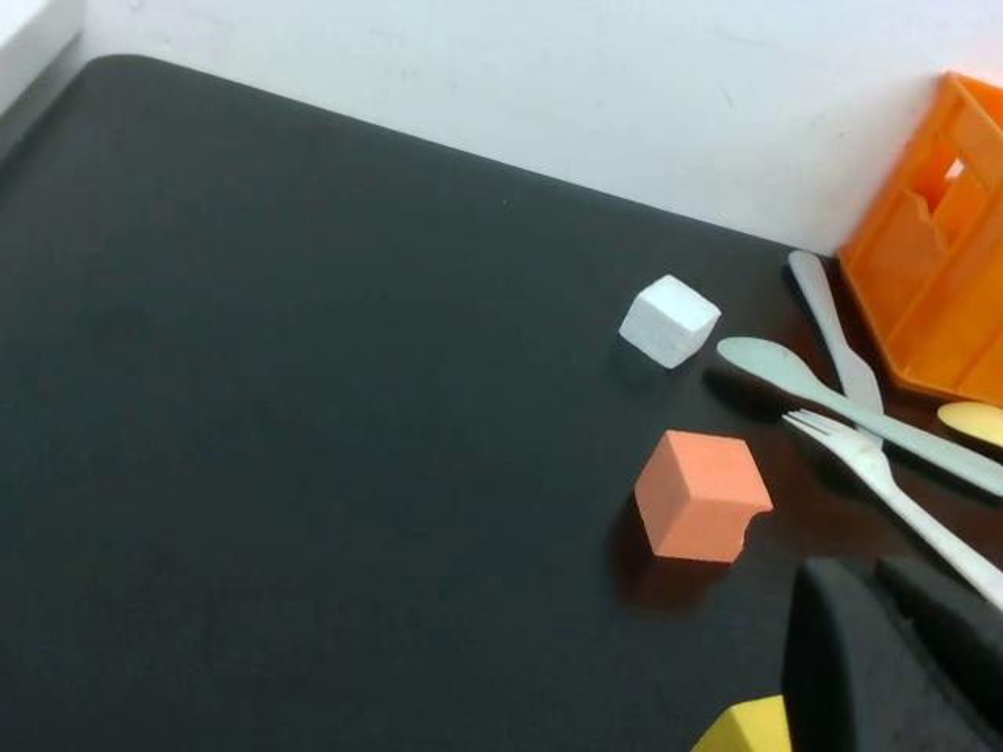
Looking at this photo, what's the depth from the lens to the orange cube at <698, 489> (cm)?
36.1
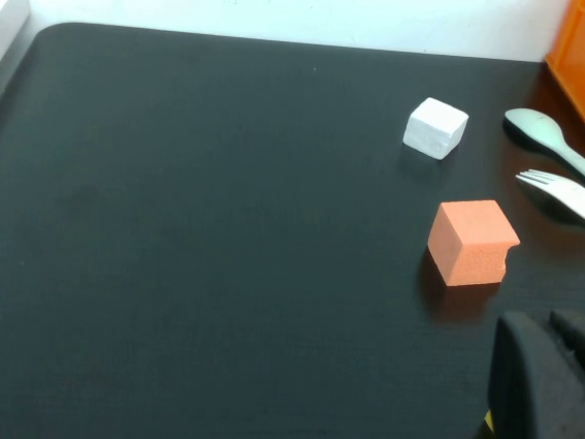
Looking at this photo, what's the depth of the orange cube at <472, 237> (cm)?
36.0
